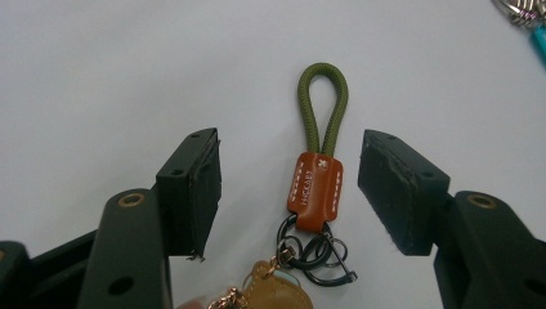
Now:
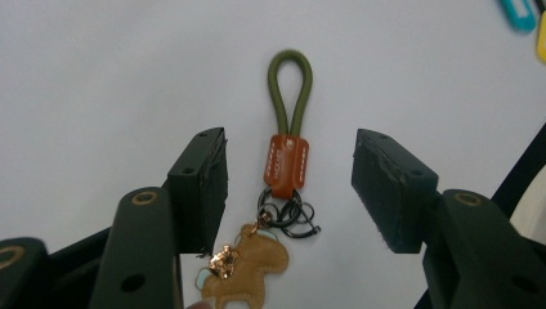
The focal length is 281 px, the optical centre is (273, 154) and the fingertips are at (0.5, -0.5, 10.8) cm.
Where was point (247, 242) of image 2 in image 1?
[261, 286]
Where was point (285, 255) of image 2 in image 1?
[308, 307]
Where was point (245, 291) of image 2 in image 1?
out of view
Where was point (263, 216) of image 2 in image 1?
[283, 253]
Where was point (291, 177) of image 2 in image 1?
[322, 205]
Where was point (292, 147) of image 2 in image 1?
[326, 168]
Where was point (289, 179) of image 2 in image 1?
[319, 207]
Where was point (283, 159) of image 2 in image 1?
[313, 182]
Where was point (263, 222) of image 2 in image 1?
[283, 259]
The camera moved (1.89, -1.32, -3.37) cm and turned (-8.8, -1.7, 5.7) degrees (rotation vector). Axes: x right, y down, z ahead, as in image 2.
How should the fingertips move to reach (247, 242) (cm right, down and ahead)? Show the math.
In image 1: (261, 286)
Lens distortion: small
Corrected for the turn = (261, 286) rotated by (8.8, 1.7, -5.7) degrees = (280, 237)
Disparity in x = 280 - 247 = 33 px
Pixels from centre = 280 - 273 = 7 px
Depth = (focal length * move right - pixels from centre * move ahead) / disparity = (281 * 1.89 - 7 * (-3.37)) / 33 = (531.09 - (-23.59)) / 33 = 554.68 / 33 = 16.8 cm
Right of the camera = (x - centre x) * depth / focal length = (247 - 273) * 16.8 / 281 = -1.6 cm
Down from the camera = (y - centre y) * depth / focal length = (242 - 154) * 16.8 / 281 = 5.3 cm
From the fingertips = (right, down, depth) - fingertips = (-1.6, 5.3, 16.8) - (0.5, -0.5, 10.8) = (-2.1, 5.8, 6.0) cm
Is that point where the fingertips would close? no
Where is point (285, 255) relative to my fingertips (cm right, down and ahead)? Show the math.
In image 1: (308, 307)
Lens distortion: small
Corrected for the turn = (308, 307) rotated by (8.8, 1.7, -5.7) degrees = (326, 251)
Disparity in x = 326 - 285 = 41 px
Pixels from centre = 326 - 273 = 53 px
Depth = (focal length * move right - pixels from centre * move ahead) / disparity = (281 * 1.89 - 53 * (-3.37)) / 41 = (531.09 - (-178.61)) / 41 = 709.7 / 41 = 17.3 cm
Right of the camera = (x - centre x) * depth / focal length = (285 - 273) * 17.3 / 281 = 0.7 cm
Down from the camera = (y - centre y) * depth / focal length = (255 - 154) * 17.3 / 281 = 6.2 cm
From the fingertips = (right, down, depth) - fingertips = (0.7, 6.2, 17.3) - (0.5, -0.5, 10.8) = (0.2, 6.7, 6.5) cm
Is that point where the fingertips would close? no
